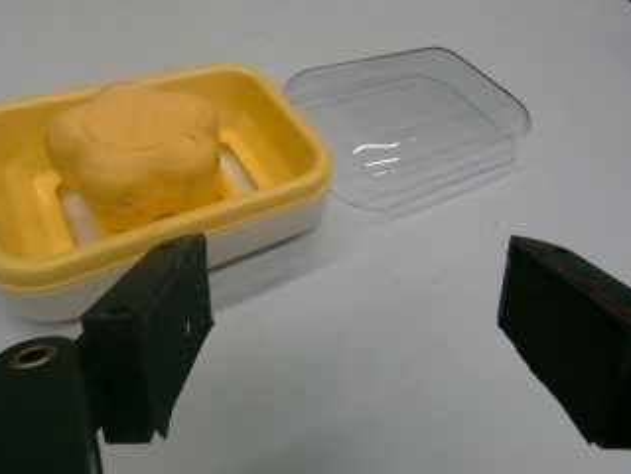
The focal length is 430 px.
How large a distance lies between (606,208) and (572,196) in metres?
0.019

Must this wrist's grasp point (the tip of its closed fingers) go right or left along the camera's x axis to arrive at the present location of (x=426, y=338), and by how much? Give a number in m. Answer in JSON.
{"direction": "right", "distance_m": 0.034}

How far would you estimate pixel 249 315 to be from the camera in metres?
0.164

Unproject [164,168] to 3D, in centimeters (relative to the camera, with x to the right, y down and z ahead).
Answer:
(-5.3, -2.4, 15.0)

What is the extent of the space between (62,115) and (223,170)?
0.070m

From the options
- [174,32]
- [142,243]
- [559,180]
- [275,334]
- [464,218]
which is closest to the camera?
[142,243]

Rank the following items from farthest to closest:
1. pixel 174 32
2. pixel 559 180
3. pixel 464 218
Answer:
pixel 174 32, pixel 559 180, pixel 464 218

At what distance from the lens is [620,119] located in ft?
0.991

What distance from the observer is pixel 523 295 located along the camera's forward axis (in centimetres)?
8.7

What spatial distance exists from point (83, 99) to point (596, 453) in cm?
24.0

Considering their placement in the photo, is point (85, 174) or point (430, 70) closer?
point (85, 174)

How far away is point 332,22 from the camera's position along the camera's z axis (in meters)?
0.332

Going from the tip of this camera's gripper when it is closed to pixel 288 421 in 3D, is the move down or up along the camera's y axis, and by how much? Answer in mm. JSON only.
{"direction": "down", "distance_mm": 55}

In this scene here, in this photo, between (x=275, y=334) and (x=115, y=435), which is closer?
(x=115, y=435)

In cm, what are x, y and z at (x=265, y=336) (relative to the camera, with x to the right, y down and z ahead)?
(-1.9, 3.7, 16.0)

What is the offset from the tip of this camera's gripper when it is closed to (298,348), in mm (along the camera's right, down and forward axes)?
(-16, 35, 46)

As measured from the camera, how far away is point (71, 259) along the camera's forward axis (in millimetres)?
128

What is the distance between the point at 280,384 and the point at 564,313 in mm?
100

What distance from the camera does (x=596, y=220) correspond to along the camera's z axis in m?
0.229

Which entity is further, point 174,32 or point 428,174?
point 174,32

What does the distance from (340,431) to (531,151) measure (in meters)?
0.208

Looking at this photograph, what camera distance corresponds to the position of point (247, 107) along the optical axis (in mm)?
212

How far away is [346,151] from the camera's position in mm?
235

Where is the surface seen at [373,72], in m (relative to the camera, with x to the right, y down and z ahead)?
(0.040, -0.113, 0.293)

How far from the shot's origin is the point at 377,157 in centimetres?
23.6

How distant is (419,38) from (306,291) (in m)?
0.254

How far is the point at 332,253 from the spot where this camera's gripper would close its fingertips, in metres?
0.077
